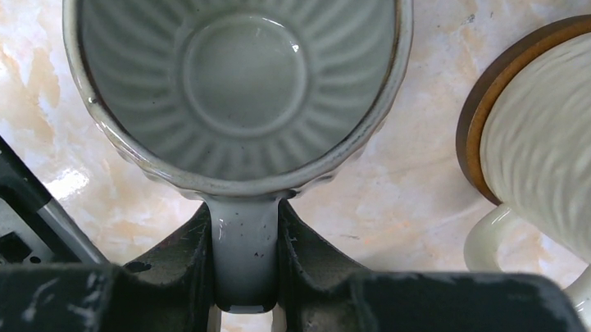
<question>Hey, is the ribbed mug at pixel x=239, y=57 within 5 in of your fingertips right now?</question>
<answer>yes</answer>
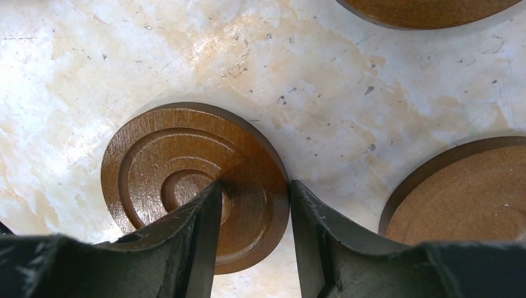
<question>Hey, is the dark coaster at pixel x=161, y=167 within 2.8 in of your fingertips right now?</question>
<answer>yes</answer>
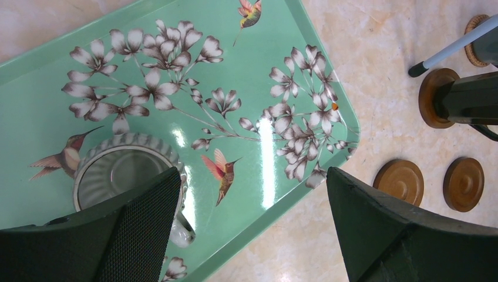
<question>Hey, is the ribbed grey cup at pixel x=117, y=170 within 4 in of your fingertips right now?</question>
<answer>no</answer>
